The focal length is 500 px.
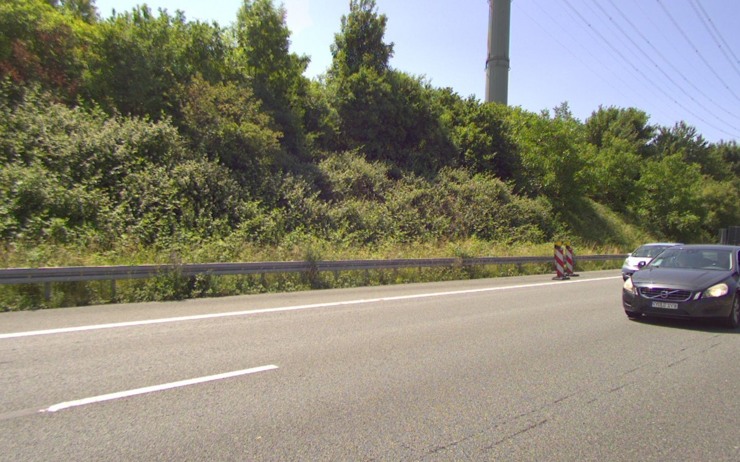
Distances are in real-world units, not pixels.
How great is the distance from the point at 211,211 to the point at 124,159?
10.7 ft

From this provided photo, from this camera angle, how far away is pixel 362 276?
650 inches

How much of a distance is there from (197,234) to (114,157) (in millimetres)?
3665

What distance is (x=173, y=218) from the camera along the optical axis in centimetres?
1575

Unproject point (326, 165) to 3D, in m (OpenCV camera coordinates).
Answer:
(-2.07, -2.96, 23.66)

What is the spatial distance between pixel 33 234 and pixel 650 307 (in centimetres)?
1454

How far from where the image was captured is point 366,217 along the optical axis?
73.0ft

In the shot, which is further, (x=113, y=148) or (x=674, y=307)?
(x=113, y=148)

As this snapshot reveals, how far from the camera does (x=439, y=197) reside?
1088 inches

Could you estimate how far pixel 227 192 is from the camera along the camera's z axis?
60.4ft

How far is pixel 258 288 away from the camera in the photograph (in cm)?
1349

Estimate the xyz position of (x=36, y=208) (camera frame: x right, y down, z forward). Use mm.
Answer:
(-9240, -606, 13699)

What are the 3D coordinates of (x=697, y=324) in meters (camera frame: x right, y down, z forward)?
(5.84, 1.60, 9.20)

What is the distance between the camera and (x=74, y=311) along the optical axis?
9731mm

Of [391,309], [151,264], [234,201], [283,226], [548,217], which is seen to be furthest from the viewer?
[548,217]

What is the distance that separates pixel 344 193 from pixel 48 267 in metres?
14.2

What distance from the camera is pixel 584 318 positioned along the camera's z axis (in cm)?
973

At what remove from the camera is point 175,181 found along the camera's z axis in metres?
16.9

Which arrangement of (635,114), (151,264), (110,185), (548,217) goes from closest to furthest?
(151,264), (110,185), (548,217), (635,114)

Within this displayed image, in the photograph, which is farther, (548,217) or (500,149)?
(500,149)

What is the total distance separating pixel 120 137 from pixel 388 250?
35.0 ft

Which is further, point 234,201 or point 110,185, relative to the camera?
point 234,201

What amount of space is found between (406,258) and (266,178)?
22.3 feet
